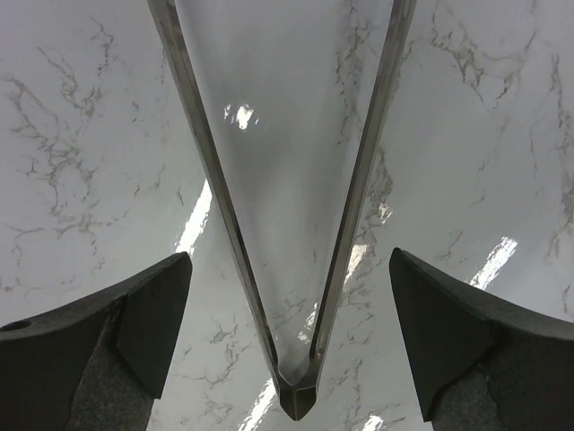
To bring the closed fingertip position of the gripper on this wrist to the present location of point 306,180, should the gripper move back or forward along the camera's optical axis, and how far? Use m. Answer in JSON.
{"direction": "forward", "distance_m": 0.020}

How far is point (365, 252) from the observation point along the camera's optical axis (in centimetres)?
18.1

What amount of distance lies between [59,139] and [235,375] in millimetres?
157

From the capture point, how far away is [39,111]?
16.1cm

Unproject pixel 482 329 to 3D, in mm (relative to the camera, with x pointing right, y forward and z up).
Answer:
(42, 77, -25)

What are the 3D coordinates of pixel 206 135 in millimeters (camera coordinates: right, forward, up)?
(-40, 163, 38)

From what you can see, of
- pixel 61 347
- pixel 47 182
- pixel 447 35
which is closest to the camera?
pixel 61 347

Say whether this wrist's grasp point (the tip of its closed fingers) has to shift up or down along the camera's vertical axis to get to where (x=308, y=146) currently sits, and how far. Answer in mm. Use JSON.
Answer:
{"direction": "up", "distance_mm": 51}

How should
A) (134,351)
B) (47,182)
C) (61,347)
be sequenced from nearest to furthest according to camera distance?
(61,347)
(134,351)
(47,182)

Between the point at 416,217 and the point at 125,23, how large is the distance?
15.9 cm

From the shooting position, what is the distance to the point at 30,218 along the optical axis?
178 millimetres

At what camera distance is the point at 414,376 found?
121 mm

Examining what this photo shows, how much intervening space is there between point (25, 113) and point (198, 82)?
83mm

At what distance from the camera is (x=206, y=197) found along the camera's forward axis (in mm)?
173

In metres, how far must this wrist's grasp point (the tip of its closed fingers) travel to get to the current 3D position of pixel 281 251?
0.032

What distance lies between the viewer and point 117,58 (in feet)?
0.502

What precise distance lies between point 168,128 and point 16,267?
0.116 m

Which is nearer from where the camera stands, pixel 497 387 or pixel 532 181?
pixel 497 387

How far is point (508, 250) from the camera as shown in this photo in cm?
17.9

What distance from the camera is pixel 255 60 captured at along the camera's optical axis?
153 millimetres

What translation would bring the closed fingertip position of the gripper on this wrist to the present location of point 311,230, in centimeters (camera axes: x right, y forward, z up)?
(1.1, 2.8, 1.2)

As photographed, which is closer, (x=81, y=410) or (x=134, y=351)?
(x=81, y=410)

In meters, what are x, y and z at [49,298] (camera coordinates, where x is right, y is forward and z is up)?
(-0.134, 0.193, -0.045)

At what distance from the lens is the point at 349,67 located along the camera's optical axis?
0.153 metres

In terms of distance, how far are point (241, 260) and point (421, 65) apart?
0.125 m

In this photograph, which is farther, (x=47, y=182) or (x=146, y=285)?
(x=47, y=182)

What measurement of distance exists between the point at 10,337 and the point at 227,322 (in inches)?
5.43
